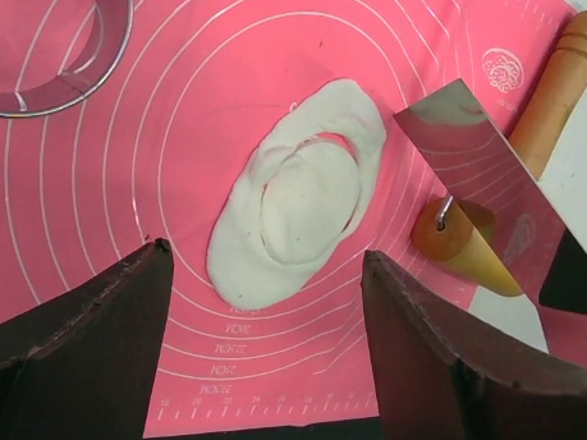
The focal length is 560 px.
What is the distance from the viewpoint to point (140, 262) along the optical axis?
12.7cm

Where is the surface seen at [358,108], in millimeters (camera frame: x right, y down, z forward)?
(33, -58, 283)

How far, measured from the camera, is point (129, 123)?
22.1 cm

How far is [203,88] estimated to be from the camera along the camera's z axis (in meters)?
0.234

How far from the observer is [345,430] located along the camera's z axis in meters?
0.378

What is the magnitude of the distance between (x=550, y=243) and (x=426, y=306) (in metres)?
0.194

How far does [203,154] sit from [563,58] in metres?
0.243

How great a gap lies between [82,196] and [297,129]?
0.341 ft

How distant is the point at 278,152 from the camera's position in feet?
0.866

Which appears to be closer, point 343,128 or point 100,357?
point 100,357

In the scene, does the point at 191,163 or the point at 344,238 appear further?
the point at 344,238

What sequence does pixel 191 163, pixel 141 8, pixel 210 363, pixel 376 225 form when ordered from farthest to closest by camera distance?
pixel 376 225
pixel 210 363
pixel 191 163
pixel 141 8

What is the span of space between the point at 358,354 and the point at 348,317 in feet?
0.115

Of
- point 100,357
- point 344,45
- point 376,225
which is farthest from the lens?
point 376,225

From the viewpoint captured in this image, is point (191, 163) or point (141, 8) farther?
point (191, 163)

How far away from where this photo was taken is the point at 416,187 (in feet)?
1.093

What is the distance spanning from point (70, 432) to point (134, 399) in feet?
0.114

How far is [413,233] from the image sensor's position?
1.110 feet

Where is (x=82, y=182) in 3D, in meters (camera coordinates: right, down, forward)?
(-0.084, -0.015, 0.219)

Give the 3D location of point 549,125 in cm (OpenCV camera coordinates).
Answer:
(16.0, -5.9, 34.5)

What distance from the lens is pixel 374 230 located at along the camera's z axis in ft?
1.053

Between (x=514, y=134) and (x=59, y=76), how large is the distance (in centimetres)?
27.6

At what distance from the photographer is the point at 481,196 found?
0.931 ft
